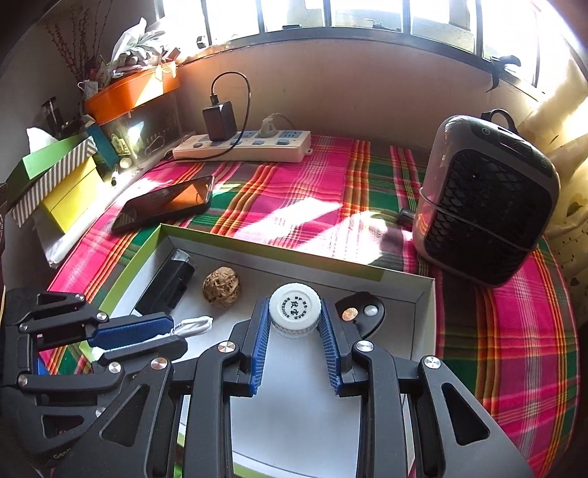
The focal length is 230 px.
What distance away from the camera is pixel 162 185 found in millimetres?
322

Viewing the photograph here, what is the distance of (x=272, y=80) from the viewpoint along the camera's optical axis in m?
0.36

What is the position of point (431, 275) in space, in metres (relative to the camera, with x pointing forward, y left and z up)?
(0.172, -0.124, -0.025)

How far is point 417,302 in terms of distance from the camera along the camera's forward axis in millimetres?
151

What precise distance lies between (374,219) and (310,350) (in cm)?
14.6

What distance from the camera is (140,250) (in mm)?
173

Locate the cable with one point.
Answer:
(193, 325)

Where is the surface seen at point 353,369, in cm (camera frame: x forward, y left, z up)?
(7.1, -2.2, -4.4)

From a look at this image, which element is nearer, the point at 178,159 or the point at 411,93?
the point at 411,93

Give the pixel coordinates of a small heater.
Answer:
[485, 199]

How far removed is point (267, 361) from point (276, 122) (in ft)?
1.19

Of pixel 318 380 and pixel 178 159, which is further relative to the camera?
pixel 178 159

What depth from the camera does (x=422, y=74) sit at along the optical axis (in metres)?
0.25

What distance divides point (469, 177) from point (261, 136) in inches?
12.14

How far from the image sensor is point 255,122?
43.9 centimetres

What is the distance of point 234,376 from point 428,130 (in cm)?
44.5

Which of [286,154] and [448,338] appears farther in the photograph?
[286,154]

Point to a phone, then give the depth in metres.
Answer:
[165,202], 0.262 metres

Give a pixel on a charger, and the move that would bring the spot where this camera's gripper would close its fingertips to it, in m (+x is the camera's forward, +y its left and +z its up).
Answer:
[219, 121], offset (0.187, 0.120, 0.241)

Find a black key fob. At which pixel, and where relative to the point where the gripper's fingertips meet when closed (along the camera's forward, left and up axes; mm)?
[362, 313], offset (7, -44, -6)

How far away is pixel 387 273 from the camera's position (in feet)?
0.46

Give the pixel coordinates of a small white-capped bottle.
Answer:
[295,307]

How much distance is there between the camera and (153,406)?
4.5 cm
